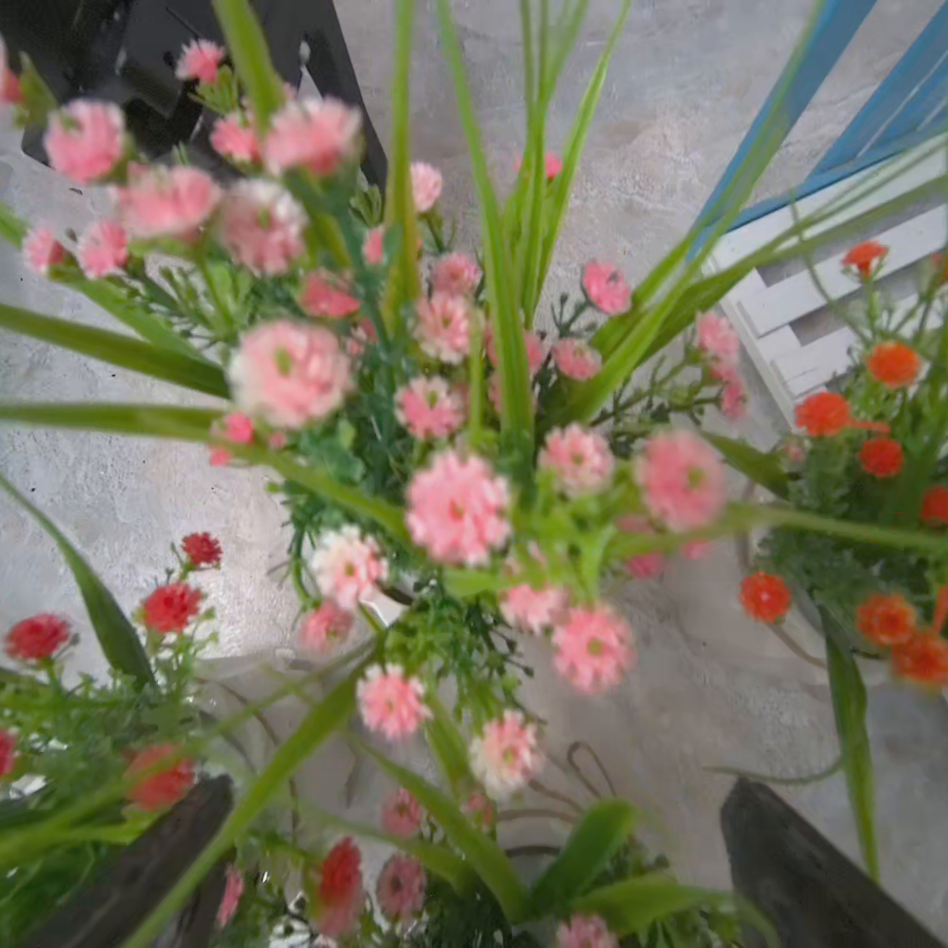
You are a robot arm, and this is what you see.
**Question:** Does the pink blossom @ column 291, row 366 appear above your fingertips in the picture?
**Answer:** Yes.

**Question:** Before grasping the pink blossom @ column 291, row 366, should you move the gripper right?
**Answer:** No.

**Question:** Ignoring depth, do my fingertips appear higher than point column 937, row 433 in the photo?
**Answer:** No.

